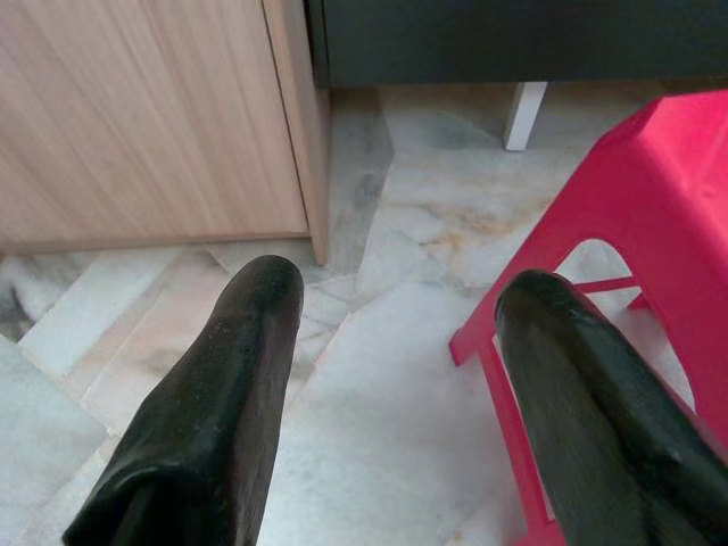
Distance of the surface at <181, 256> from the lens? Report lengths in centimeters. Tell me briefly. The surface at <181, 256> sits 80.5 cm from the camera.
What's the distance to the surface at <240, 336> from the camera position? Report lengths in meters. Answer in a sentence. Measured from the camera, the surface at <240, 336> is 0.069 m away.
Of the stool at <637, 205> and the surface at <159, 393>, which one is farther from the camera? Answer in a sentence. Seen from the camera, of the surface at <159, 393> and the stool at <637, 205> the further one is the stool at <637, 205>.
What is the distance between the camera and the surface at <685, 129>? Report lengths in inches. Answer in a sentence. The distance from the camera to the surface at <685, 129> is 11.4 in.
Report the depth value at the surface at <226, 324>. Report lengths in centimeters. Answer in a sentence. The surface at <226, 324> lies at roughly 7.2 cm from the camera.
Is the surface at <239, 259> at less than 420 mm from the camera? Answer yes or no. No.
